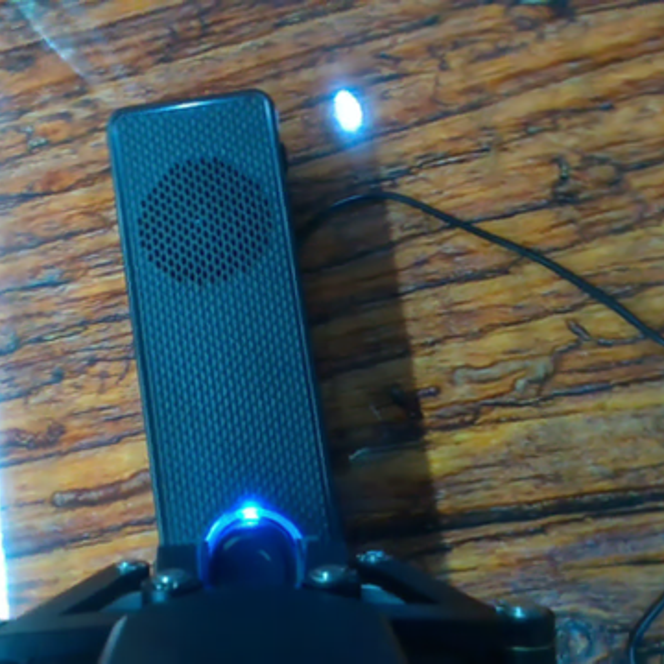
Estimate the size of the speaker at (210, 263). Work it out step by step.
Physical span ~ 13.9 cm
Edge pixels: (186, 100), (247, 514)
Span in pixels = sqrt((247 - 186)**2 + (514 - 100)**2) = 418 px
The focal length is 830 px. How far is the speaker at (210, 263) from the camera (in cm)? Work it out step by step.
Distance = focal length * physical span / span in pixels = 830 * 13.9 / 418 = 27.6 cm
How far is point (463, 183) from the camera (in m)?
0.33
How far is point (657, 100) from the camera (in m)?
0.32
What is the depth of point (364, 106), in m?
0.34
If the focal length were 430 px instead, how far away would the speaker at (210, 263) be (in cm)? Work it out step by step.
Distance = focal length * physical span / span in pixels = 430 * 13.9 / 418 = 14.3 cm
